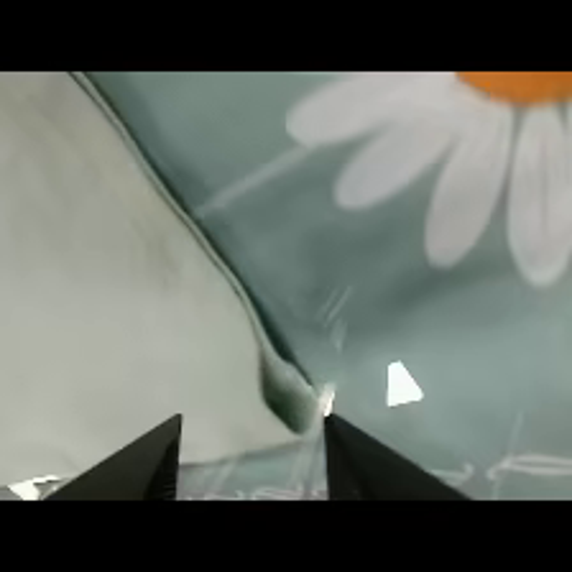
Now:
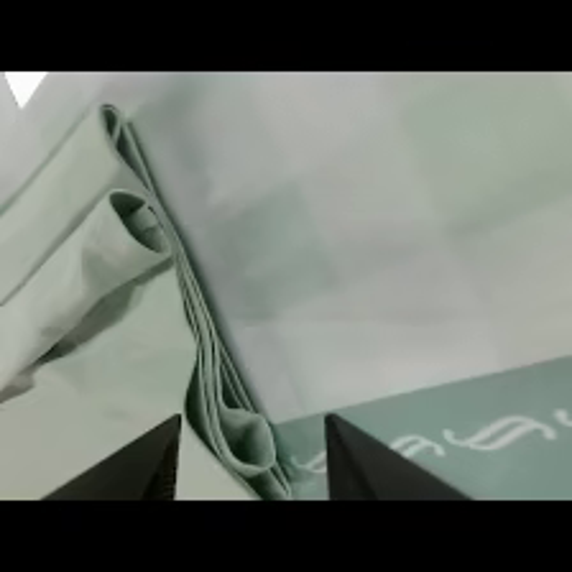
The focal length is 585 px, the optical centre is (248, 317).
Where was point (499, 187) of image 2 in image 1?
out of view
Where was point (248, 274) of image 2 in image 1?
out of view
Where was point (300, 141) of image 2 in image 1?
out of view
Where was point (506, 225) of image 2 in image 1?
out of view
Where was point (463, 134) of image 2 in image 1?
out of view
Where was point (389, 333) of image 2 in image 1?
out of view
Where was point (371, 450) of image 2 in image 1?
on the gripper
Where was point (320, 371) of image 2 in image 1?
out of view
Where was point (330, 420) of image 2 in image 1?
on the gripper
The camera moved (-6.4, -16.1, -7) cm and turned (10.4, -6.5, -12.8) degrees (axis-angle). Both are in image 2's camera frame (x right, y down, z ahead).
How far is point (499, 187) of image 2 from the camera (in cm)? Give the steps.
Match in image 1: out of view, so can't triangulate
Depth ≈ 16.6 cm
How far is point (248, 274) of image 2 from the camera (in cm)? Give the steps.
Match in image 1: out of view, so can't triangulate
Depth ≈ 23.7 cm
